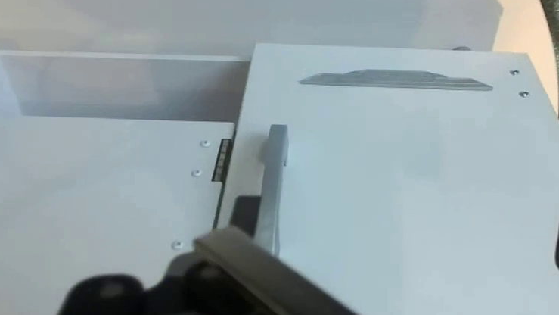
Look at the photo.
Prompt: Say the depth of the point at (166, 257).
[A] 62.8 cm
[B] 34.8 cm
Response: B

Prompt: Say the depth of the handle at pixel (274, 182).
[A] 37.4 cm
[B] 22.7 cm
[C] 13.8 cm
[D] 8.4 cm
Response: A

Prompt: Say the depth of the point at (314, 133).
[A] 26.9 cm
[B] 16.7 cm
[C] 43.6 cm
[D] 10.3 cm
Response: C

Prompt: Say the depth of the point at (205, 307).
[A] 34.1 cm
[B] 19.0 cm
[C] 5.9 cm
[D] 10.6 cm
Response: D

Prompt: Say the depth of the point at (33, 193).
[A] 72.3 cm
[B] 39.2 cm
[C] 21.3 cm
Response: B

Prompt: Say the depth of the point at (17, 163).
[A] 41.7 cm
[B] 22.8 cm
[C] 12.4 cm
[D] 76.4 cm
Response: A

